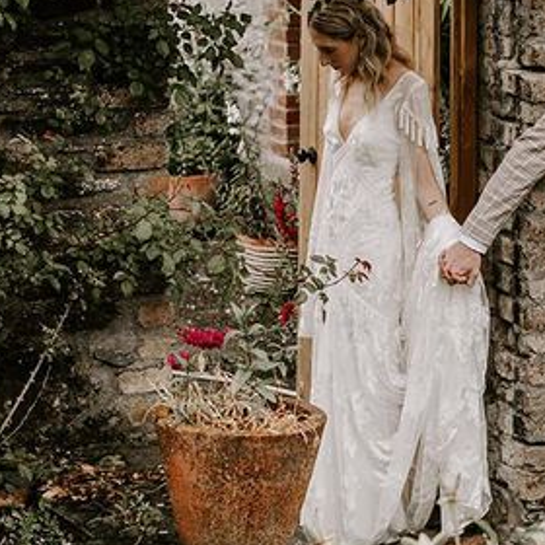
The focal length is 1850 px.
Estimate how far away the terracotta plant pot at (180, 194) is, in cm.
617.6
